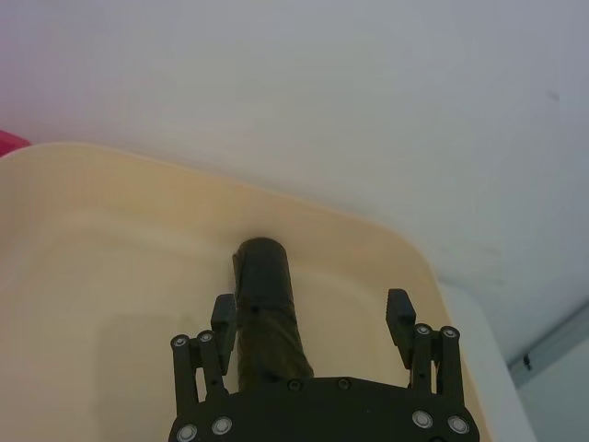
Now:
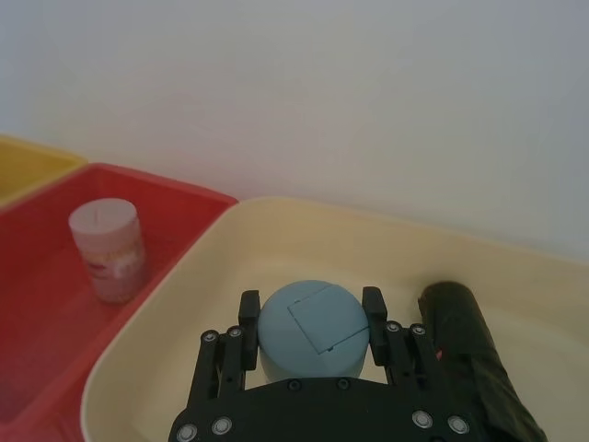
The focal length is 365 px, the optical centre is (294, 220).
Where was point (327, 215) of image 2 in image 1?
[138, 168]
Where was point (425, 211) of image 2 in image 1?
[249, 169]
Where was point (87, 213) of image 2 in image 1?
out of view
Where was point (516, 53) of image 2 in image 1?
[325, 18]
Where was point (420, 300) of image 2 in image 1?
[234, 257]
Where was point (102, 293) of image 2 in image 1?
out of view
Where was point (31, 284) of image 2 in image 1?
out of view
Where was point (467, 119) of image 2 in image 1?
[284, 78]
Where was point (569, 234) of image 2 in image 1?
[371, 195]
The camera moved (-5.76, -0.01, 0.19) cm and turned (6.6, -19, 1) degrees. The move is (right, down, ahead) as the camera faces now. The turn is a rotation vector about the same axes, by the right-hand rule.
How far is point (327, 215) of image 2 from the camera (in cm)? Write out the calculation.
In image 1: (138, 168)
Lens distortion: small
Without the rotation = (138, 168) rotated by (-6.6, 19, -1) degrees = (268, 215)
Disparity in x = 268 - 327 = -59 px
Pixels from centre = 268 - 294 = -26 px
Depth = (focal length × move right - pixels from centre × move ahead) / disparity = (365 × (-5.76) - (-26) × 0.19) / (-59) = (-2102.4 - (-4.94)) / (-59) = -2097.46 / (-59) = 35.6 cm
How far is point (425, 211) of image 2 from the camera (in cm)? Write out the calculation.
In image 1: (249, 169)
Lens distortion: small
Without the rotation = (249, 169) rotated by (-6.6, 19, -1) degrees = (371, 211)
Disparity in x = 371 - 425 = -54 px
Pixels from centre = 371 - 294 = 77 px
Depth = (focal length × move right - pixels from centre × move ahead) / disparity = (365 × (-5.76) - 77 × 0.19) / (-54) = (-2102.4 - 14.63) / (-54) = -2117.03 / (-54) = 39.2 cm
